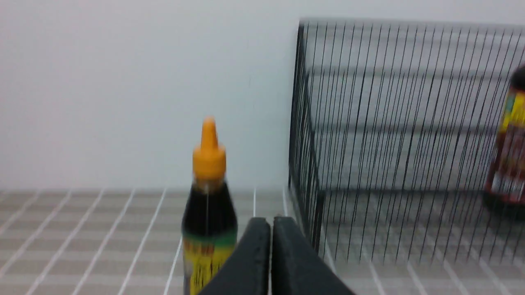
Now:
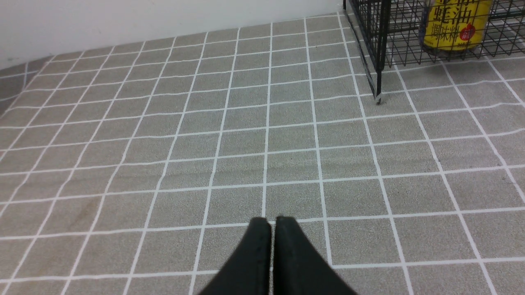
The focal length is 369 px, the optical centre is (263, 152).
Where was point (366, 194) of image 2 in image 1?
out of view
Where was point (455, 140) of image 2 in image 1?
out of view
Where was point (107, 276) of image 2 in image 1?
out of view
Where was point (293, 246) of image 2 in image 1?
on the gripper
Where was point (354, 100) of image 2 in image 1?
hidden
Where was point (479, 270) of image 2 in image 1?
out of view
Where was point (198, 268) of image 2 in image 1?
out of view
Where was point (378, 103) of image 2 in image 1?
hidden
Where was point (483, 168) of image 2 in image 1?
out of view
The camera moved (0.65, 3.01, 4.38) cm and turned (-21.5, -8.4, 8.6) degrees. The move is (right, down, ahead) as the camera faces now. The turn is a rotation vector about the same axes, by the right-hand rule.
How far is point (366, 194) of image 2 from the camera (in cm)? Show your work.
Same point in image 1: out of view, so can't triangulate
Depth by eye ≈ 31.3 cm
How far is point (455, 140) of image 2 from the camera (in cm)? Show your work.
Same point in image 1: out of view, so can't triangulate
Depth by eye ≈ 34.5 cm
